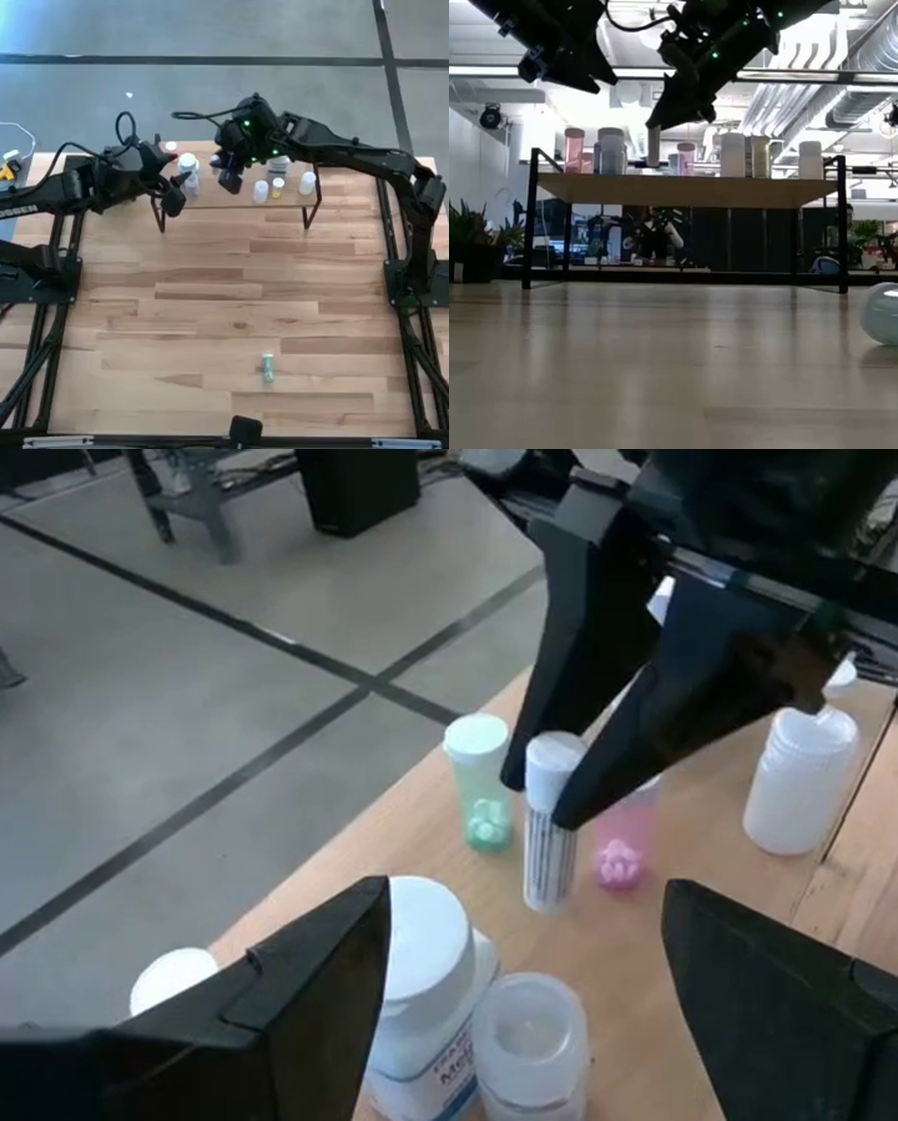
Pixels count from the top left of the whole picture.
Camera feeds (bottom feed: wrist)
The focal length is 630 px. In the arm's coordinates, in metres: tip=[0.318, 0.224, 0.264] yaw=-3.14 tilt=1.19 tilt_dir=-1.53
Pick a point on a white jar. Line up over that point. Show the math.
White jar: at (430, 998)
Spot straight below the gripper: (552, 1116)
Offset right in the picture: about -0.028 m
Offset up in the picture: about 0.015 m
Picture right, in the arm's axes = (cos(yaw), sin(yaw)) = (cos(-3.14), sin(-3.14)) = (-1.000, -0.002)
Picture up, in the arm's axes = (-sin(yaw), cos(yaw)) = (0.002, -1.000)
Move = offset right * picture right + offset up * picture up = -0.028 * (-1.000, -0.002) + 0.015 * (0.002, -1.000) = (0.028, -0.015) m
Goal = tip + move = (0.318, 0.224) + (0.028, -0.015) = (0.346, 0.209) m
Length of the move = sqrt(0.028^2 + (-0.015)^2) = 0.032 m
Lined up to begin with (within 0.02 m)? 0.032 >= 0.02, so no
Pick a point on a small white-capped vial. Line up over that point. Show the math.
Small white-capped vial: at (548, 842)
Spot straight below the gripper: (552, 1116)
Offset right in the picture: about 0.006 m
Offset up in the picture: about 0.080 m
Picture right, in the arm's axes = (cos(yaw), sin(yaw)) = (cos(-3.14), sin(-3.14)) = (-1.000, -0.002)
Picture up, in the arm's axes = (-sin(yaw), cos(yaw)) = (0.002, -1.000)
Move = offset right * picture right + offset up * picture up = 0.006 * (-1.000, -0.002) + 0.080 * (0.002, -1.000) = (-0.006, -0.080) m
Goal = tip + move = (0.318, 0.224) + (-0.006, -0.080) = (0.312, 0.144) m
Length of the move = sqrt((-0.006)^2 + (-0.080)^2) = 0.080 m
Lined up to begin with (within 0.02 m)? 0.080 >= 0.02, so no
